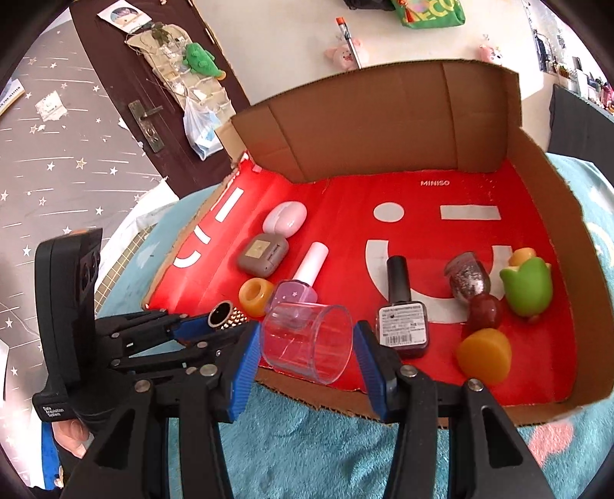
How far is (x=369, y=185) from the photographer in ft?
0.889

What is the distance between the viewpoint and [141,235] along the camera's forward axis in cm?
65.0

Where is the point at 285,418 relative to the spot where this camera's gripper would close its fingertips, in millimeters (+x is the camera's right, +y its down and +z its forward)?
(-17, 73, 15)

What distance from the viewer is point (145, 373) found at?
0.336ft

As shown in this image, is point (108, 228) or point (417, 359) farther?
point (108, 228)

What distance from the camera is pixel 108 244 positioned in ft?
1.772

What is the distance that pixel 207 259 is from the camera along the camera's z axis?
25.8 centimetres

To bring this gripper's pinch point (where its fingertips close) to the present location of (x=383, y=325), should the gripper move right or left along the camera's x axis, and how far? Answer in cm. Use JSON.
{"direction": "right", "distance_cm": 4.7}

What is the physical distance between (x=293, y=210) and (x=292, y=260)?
5.9cm

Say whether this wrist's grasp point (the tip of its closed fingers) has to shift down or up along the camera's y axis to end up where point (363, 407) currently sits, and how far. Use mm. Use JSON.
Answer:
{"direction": "down", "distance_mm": 34}

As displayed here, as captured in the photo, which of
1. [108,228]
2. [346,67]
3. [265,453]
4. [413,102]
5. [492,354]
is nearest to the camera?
[492,354]

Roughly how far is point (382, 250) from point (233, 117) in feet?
0.887

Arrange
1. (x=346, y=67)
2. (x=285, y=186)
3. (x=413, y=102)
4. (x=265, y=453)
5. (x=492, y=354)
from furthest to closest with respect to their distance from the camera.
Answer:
1. (x=346, y=67)
2. (x=285, y=186)
3. (x=413, y=102)
4. (x=265, y=453)
5. (x=492, y=354)

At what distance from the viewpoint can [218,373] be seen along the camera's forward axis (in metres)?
0.074

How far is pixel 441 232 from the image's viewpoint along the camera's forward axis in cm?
19.2

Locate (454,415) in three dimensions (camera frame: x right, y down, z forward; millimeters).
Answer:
(53, 54, 60)

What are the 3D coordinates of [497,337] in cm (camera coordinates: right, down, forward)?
(10.3, 3.8, 9.3)

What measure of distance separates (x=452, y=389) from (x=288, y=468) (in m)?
0.126

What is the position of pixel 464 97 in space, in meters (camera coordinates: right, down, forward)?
(0.161, -0.173, 0.153)

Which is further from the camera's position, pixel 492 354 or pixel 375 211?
pixel 375 211

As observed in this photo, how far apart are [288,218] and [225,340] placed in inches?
5.79

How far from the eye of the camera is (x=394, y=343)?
0.130 meters

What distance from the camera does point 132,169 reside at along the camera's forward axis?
58.6 centimetres

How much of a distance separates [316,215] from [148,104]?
3.136ft

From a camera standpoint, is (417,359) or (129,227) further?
(129,227)

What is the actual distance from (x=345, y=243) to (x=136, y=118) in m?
0.962

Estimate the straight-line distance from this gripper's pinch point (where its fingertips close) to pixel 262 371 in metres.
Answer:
0.050
